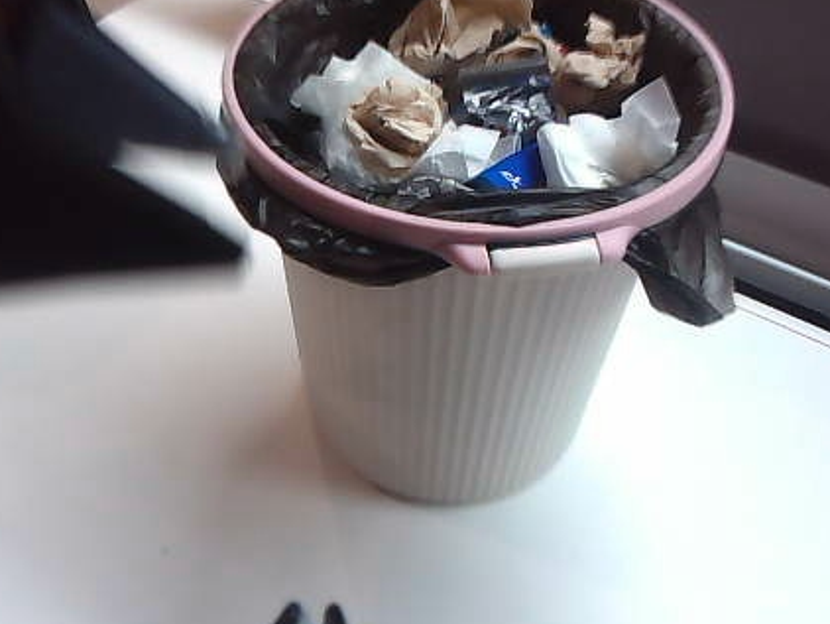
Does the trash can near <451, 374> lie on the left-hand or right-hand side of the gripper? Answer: right
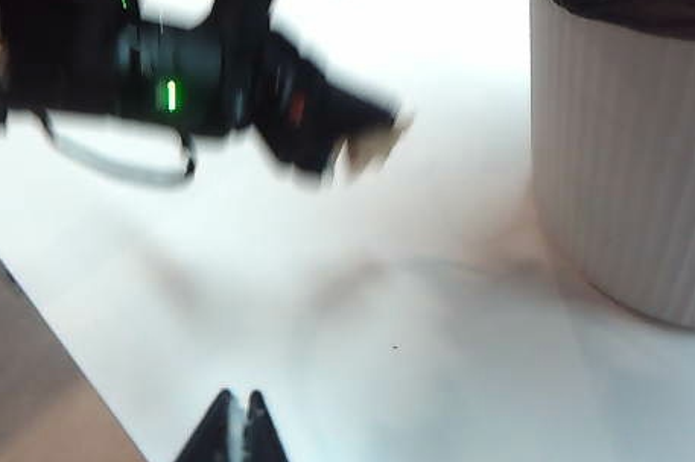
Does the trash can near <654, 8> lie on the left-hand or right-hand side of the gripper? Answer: right
